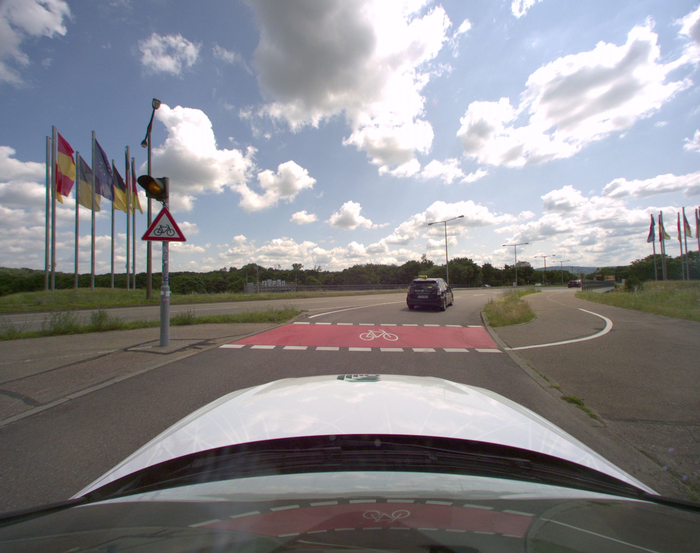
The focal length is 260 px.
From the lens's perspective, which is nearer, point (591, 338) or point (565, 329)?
point (591, 338)

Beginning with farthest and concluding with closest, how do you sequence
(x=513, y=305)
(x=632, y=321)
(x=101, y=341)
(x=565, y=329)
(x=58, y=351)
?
(x=513, y=305), (x=632, y=321), (x=565, y=329), (x=101, y=341), (x=58, y=351)

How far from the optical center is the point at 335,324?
8.66 m

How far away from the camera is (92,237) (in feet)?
101

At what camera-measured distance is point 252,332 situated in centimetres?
714

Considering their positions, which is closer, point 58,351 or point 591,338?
point 58,351

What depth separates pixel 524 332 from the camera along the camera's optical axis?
7238mm

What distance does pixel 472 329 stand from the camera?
26.1ft

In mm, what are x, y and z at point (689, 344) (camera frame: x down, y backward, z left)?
(1370, -5259, -6712)

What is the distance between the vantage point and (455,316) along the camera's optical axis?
10.6 m

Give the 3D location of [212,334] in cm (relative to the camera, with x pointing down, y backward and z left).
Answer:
(153, -683, 371)

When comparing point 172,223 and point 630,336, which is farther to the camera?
point 630,336

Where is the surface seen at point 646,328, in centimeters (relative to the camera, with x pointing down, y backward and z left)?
(138, -690, -768)

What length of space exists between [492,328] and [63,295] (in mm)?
38017

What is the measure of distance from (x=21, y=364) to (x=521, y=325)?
1142 cm

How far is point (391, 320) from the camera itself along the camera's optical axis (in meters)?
9.57

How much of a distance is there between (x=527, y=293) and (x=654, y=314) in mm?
15010

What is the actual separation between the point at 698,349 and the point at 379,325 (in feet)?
21.9

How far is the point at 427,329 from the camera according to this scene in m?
7.85

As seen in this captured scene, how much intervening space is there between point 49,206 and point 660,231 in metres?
130

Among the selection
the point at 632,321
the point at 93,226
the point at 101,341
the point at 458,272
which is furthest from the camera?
the point at 458,272

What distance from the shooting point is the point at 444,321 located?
30.9 ft

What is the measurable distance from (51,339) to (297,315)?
19.2 ft
